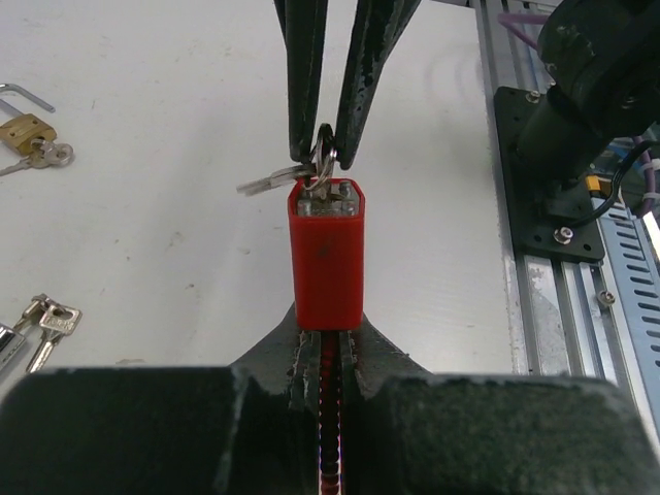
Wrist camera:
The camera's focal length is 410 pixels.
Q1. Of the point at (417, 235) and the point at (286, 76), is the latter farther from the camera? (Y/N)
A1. Y

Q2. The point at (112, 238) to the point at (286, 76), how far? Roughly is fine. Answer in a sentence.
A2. The distance of the point at (112, 238) from the point at (286, 76) is about 221 millimeters.

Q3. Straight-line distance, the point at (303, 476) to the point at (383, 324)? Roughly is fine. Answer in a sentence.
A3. Between the point at (303, 476) and the point at (383, 324), the distance is 199 millimeters.

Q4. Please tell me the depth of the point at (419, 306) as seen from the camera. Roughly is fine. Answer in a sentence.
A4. The scene depth at the point at (419, 306) is 273 millimeters.

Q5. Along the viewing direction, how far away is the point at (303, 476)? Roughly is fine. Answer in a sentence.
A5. The point at (303, 476) is at a depth of 68 millimeters.

